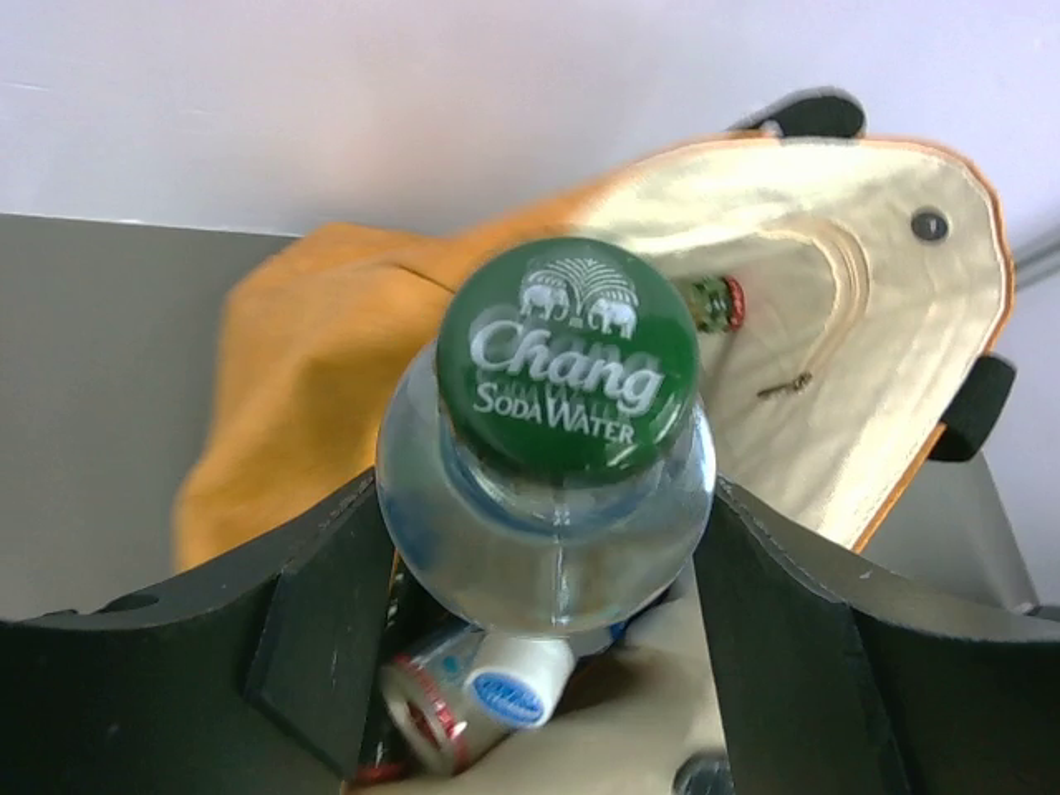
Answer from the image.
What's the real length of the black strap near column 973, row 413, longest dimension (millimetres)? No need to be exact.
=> around 40 mm
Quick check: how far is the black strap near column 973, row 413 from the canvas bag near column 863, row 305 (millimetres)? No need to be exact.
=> That's roughly 77 mm.
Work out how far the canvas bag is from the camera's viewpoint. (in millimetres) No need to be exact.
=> Estimated at 282 mm.
